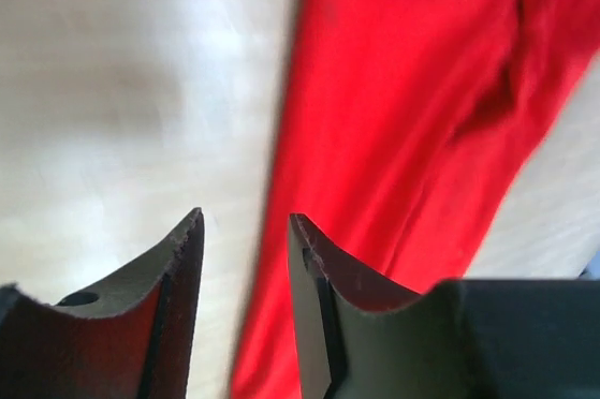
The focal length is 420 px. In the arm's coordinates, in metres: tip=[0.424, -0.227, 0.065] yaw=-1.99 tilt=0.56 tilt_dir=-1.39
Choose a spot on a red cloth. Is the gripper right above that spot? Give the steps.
Red cloth: pixel (448, 30)
Spot straight below the gripper: (196, 154)
Offset right in the image ≈ 0.134 m
Offset up in the image ≈ 0.041 m
Image right, in the arm's axes = (cos(yaw), sin(yaw)) = (cos(-1.99), sin(-1.99)) = (-0.407, -0.913)
Image up, in the arm's axes = (-sin(yaw), cos(yaw)) = (0.913, -0.407)
Move = offset right * image right + offset up * image up = 0.134 * (-0.407, -0.913) + 0.041 * (0.913, -0.407) = (-0.017, -0.139) m
Goal = tip + move = (0.424, -0.227) + (-0.017, -0.139) = (0.407, -0.366) m
Distance to move = sqrt((-0.017)^2 + (-0.139)^2) = 0.140 m
Lined up (within 0.02 m)? 0.140 >= 0.02, so no
